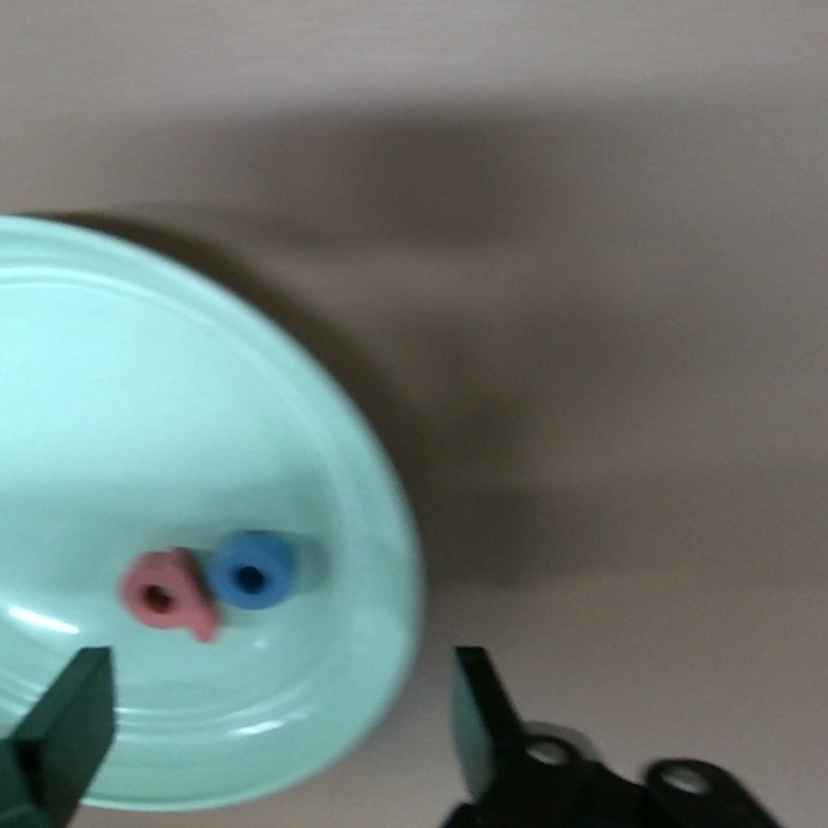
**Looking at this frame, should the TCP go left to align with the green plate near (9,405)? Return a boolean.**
True

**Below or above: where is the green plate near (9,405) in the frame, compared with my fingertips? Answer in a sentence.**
In the frame, the green plate near (9,405) is above the fingertips.

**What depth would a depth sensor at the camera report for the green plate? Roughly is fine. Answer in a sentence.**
Its depth is about 19 cm.

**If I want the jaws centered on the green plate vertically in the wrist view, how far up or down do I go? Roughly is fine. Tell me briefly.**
Estimate: 6 cm up.

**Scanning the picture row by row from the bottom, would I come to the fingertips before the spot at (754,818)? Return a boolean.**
False.

